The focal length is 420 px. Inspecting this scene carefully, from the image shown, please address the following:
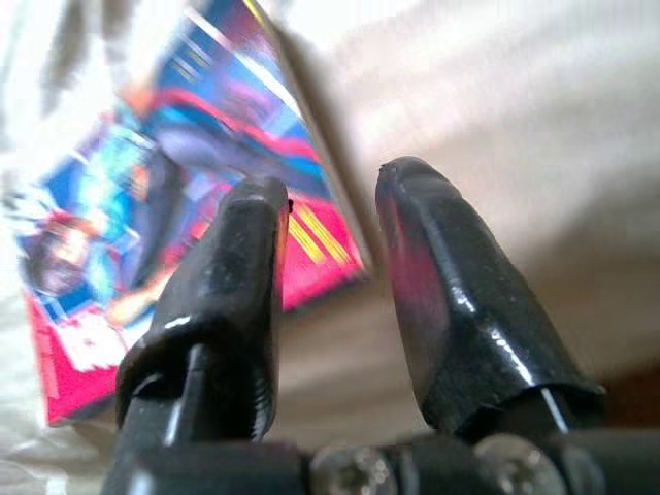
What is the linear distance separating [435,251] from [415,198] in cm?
1.4

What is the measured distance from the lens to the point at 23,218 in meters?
0.27

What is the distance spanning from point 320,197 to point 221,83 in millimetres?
84

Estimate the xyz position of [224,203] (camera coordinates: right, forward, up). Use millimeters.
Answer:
(-19, 76, 7)

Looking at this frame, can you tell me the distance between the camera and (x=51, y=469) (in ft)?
0.77

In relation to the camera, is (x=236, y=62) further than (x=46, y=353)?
No

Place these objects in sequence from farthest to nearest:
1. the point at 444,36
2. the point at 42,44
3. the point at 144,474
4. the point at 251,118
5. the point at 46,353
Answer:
the point at 42,44 > the point at 46,353 > the point at 251,118 > the point at 444,36 > the point at 144,474

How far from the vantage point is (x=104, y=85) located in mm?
249

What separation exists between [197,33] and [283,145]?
91 mm

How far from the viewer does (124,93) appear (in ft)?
0.78

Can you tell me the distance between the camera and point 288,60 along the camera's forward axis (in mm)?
182

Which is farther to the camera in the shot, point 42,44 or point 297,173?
point 42,44

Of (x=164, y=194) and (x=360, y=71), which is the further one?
(x=164, y=194)

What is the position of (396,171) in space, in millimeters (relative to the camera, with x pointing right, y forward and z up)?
(15, 90, 16)

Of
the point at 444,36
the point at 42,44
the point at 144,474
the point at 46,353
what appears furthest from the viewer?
the point at 42,44

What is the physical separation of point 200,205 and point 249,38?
80 mm

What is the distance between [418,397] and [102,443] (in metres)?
0.21

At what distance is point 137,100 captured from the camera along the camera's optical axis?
229 mm

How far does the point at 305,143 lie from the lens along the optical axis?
163mm

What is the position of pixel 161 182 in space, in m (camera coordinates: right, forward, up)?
(-0.083, 0.207, 0.031)

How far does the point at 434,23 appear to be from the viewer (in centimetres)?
14.5

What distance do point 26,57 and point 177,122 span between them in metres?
0.18

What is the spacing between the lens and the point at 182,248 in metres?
0.19
